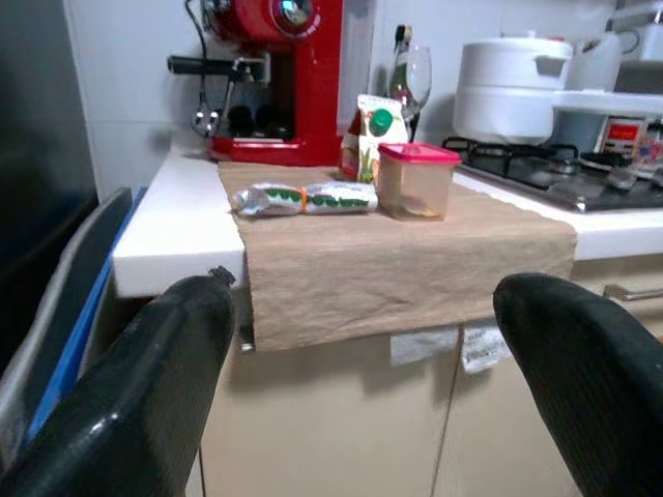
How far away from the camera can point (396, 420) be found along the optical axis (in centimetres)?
49.9

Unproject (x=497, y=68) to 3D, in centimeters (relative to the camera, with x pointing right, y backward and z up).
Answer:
(28.8, -72.8, 32.1)

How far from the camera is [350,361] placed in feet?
1.45

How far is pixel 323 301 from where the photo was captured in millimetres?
368

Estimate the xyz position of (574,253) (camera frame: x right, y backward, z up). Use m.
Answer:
(0.251, -0.435, 0.000)

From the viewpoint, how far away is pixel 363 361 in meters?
0.45

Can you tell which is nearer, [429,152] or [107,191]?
[429,152]

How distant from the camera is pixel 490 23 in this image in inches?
36.48

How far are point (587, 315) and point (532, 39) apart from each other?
0.79m

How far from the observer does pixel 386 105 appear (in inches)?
21.94

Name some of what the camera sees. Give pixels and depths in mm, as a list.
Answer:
- green cap (382, 119): 540 mm
- red coffee machine (279, 83): 727 mm

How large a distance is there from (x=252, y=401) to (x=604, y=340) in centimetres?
40.3

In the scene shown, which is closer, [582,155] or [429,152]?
[429,152]

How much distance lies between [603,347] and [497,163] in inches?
28.60

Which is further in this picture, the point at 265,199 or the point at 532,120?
the point at 532,120

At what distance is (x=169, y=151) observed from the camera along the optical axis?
748 mm

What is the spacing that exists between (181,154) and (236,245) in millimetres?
448

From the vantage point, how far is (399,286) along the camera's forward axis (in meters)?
0.39
